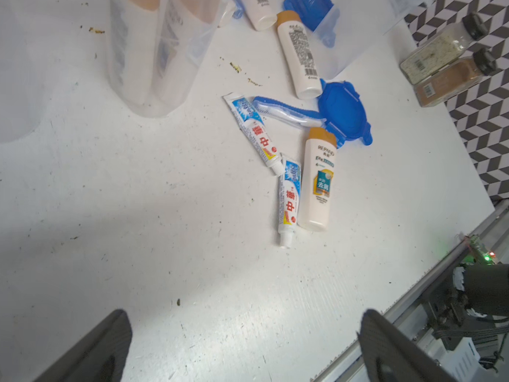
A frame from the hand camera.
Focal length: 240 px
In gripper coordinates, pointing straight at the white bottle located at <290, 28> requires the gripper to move up.
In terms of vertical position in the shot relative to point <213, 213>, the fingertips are further down.
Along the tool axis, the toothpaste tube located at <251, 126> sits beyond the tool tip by 21 centimeters.
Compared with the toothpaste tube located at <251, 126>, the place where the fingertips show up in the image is lower.
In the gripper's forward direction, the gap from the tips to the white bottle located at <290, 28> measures 33 centimeters.
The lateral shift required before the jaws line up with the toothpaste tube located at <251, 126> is 2 centimeters to the right.
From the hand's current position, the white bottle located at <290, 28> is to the right.
